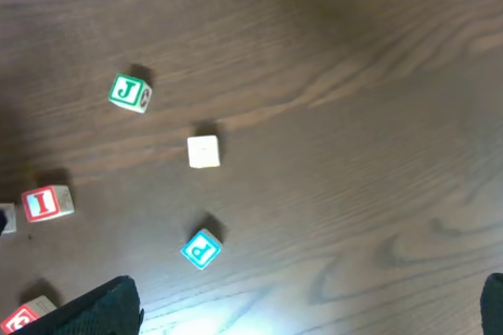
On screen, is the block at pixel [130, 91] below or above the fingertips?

In the picture, the block at pixel [130, 91] is above the fingertips.

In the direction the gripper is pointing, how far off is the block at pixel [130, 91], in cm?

The block at pixel [130, 91] is 29.6cm ahead.

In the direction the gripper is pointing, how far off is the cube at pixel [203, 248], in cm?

The cube at pixel [203, 248] is 22.9cm ahead.

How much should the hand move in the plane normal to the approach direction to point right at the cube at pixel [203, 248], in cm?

Shift 10.8cm left and 15.4cm down.

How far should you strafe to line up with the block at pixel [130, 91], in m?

Probably 0.184m left.

